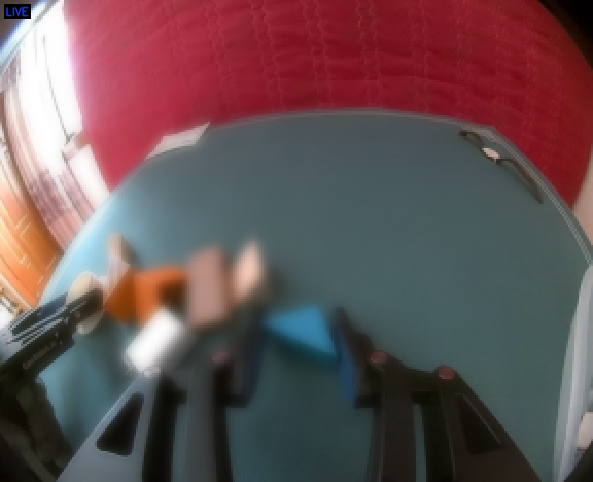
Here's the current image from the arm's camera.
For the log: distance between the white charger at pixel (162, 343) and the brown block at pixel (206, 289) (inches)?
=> I'd say 1.8 inches.
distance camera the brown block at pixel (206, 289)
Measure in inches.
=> 5.4 inches or so.
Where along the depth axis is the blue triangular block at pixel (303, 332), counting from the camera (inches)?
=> Its depth is about 3.7 inches.
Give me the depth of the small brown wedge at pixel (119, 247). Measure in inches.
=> Roughly 7.0 inches from the viewpoint.
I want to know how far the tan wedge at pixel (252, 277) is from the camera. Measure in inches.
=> Depth: 5.2 inches.
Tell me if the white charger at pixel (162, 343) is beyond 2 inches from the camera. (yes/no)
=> Yes.
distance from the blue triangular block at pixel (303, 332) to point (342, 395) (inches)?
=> It comes to 1.7 inches.
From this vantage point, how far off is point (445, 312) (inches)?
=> 4.5 inches or so.
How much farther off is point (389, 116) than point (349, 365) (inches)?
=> 10.8 inches farther.
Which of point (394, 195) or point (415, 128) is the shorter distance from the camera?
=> Point (394, 195) sits closer.
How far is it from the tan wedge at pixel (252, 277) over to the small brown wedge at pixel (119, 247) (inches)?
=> Just about 6.1 inches.
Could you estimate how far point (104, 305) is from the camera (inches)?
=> Depth: 4.7 inches.
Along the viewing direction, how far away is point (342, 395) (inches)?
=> Maybe 3.8 inches.
